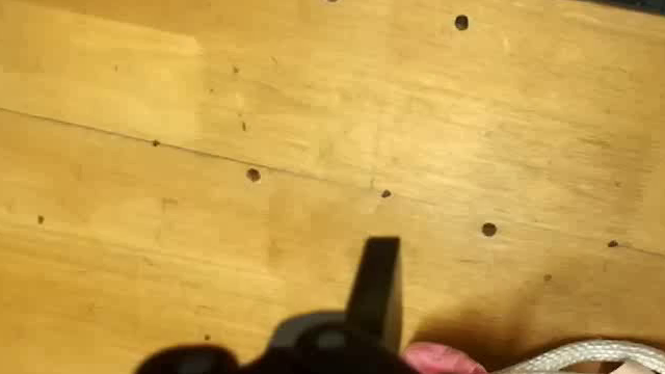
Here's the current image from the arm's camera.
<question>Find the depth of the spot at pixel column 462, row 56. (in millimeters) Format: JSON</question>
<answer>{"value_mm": 443}</answer>
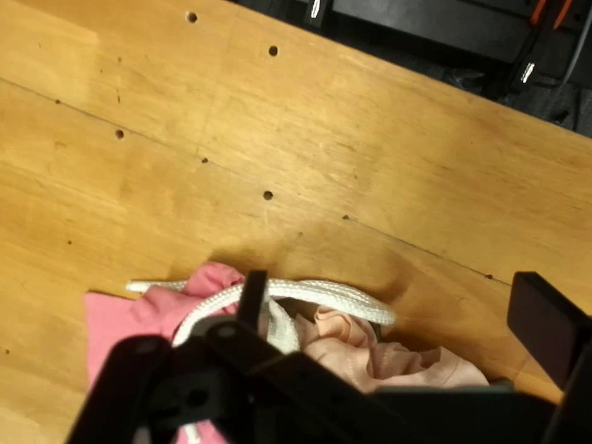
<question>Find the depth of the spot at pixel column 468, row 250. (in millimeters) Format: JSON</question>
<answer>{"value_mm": 412}</answer>
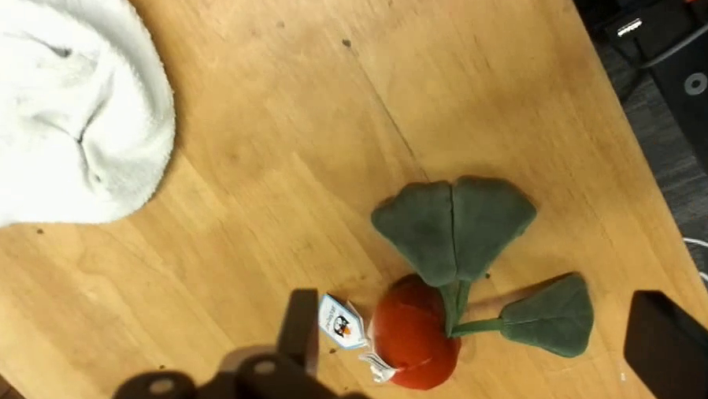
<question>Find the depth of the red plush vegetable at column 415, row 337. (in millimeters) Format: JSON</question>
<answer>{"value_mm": 407}</answer>
